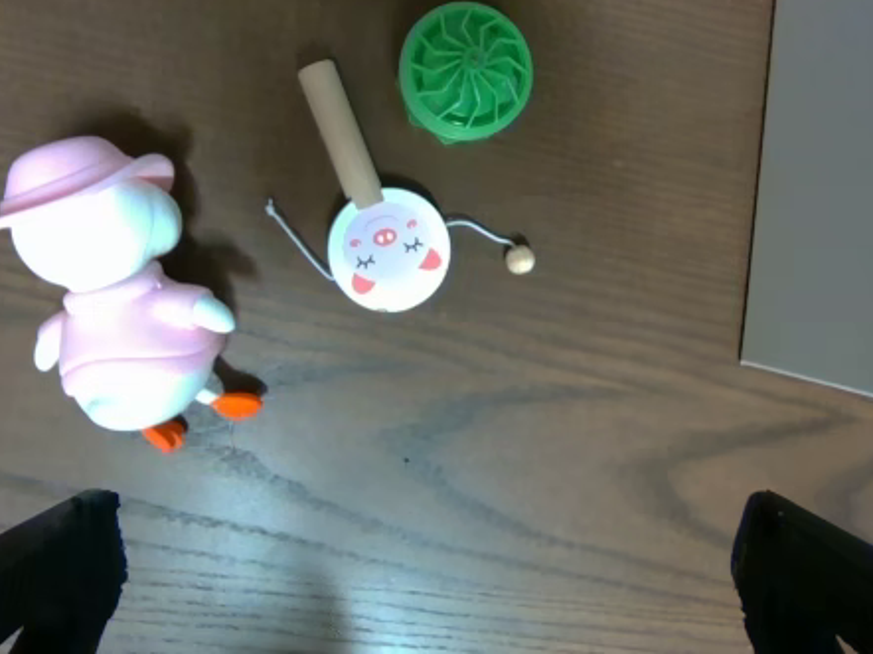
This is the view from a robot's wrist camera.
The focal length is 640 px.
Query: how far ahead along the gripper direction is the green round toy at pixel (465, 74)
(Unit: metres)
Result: 0.181 metres
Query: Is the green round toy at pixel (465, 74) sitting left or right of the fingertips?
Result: Right
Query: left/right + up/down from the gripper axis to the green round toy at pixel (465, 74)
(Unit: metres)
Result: Right: 0.018 metres, up: 0.043 metres
